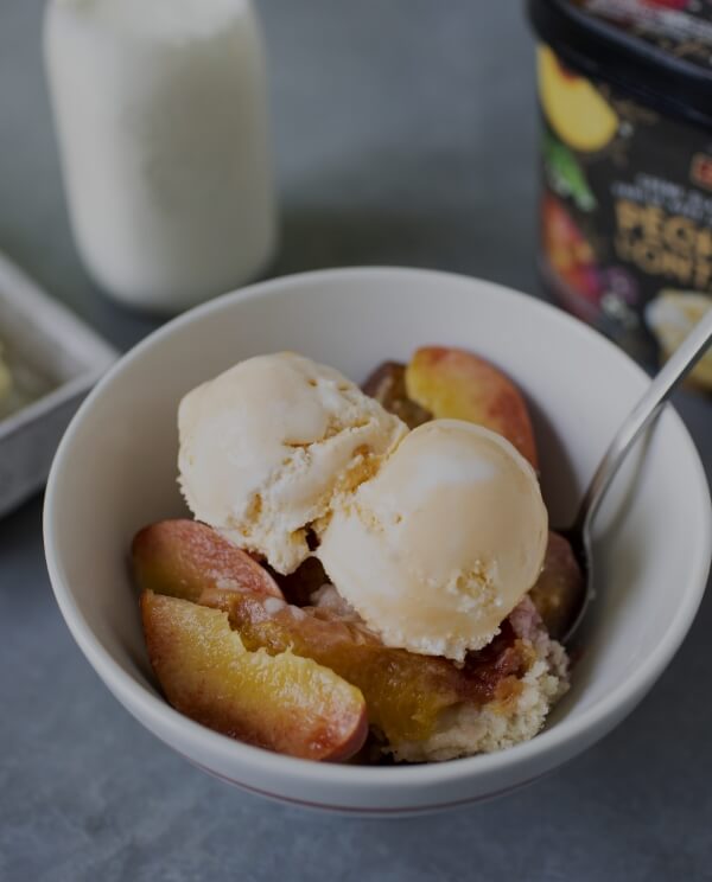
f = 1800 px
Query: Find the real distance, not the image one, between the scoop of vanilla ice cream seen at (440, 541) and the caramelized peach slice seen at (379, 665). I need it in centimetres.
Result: Roughly 3.2 centimetres.
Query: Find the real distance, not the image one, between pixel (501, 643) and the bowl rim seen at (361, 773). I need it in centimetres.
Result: Roughly 6.0 centimetres.
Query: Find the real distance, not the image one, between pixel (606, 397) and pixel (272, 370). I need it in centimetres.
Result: Roughly 8.8 centimetres.
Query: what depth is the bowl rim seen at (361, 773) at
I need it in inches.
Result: It's 14.6 inches away.
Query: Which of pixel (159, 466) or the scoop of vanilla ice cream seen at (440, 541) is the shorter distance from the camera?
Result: The scoop of vanilla ice cream seen at (440, 541) is in front.
